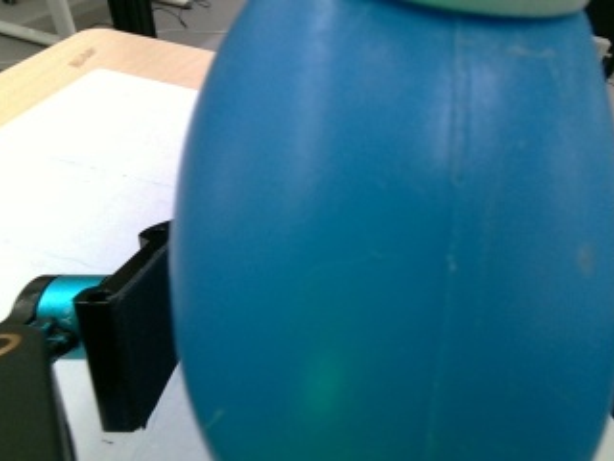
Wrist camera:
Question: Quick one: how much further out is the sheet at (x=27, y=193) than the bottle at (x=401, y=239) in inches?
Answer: 8.4

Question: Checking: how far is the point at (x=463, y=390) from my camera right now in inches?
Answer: 2.1

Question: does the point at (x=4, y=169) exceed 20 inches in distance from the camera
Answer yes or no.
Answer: no

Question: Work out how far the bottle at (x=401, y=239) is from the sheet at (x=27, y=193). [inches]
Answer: 11.1

